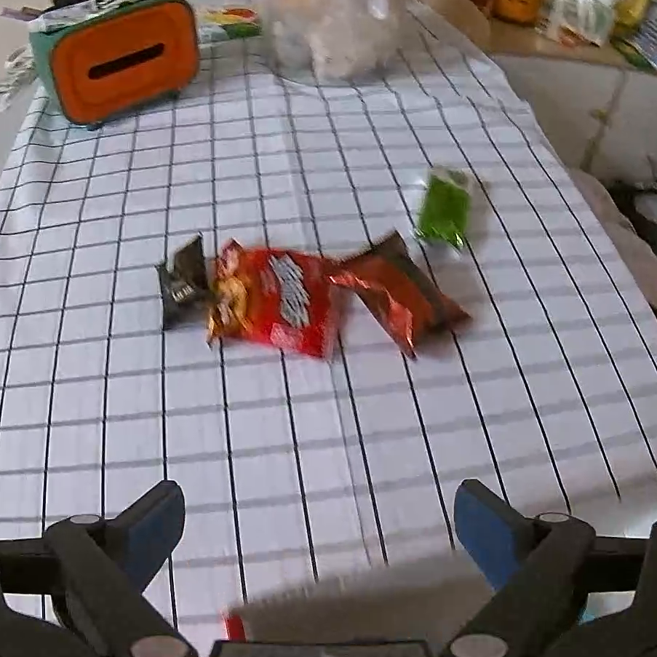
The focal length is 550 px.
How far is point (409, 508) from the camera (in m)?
0.365
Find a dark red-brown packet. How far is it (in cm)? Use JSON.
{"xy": [404, 295], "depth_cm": 41.2}
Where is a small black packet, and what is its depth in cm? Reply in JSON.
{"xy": [182, 283], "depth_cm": 42.1}
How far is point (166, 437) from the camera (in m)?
0.387
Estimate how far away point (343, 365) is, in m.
0.425
